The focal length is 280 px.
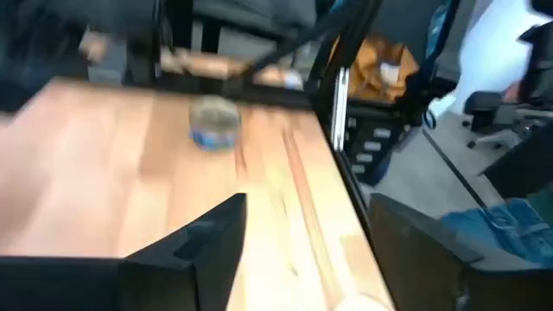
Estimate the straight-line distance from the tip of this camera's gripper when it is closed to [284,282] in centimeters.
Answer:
26.3

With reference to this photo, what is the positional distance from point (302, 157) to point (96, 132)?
0.34 metres

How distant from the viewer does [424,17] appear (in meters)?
1.05

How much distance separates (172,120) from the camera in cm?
48.7

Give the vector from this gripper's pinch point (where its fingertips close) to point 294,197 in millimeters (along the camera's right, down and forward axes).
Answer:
(14, 42, 331)

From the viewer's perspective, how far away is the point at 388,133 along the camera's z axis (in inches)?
26.86

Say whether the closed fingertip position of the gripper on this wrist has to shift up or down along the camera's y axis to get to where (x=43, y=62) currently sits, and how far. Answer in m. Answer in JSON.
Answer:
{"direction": "up", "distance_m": 0.092}

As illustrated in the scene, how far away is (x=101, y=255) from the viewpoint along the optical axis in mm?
304

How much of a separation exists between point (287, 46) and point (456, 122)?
2773mm

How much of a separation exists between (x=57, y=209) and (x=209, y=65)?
442mm

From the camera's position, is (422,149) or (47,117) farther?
(422,149)

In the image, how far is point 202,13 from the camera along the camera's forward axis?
0.73m

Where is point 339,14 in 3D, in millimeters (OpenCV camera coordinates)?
(102, -244, 471)

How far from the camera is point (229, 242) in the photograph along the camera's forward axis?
82 millimetres

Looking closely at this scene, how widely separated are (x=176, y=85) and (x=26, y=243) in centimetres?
33.7

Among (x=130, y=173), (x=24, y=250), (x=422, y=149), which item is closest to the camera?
(x=24, y=250)

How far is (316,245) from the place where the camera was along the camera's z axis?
38.8 cm

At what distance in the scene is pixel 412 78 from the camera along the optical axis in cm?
65.9

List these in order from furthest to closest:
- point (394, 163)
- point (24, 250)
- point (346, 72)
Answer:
point (394, 163) → point (346, 72) → point (24, 250)

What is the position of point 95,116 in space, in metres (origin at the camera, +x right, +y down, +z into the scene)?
(-0.295, -0.068, 0.446)

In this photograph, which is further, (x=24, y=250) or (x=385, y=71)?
(x=385, y=71)

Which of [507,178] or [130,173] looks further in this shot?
[507,178]

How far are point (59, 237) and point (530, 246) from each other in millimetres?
753

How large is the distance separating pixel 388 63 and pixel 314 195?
95.2 cm

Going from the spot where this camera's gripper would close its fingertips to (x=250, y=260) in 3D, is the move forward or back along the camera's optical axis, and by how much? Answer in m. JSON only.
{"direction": "forward", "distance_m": 0.237}

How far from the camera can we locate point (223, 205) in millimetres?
94

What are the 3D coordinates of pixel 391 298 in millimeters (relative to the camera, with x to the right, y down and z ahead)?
(140, 173, 344)
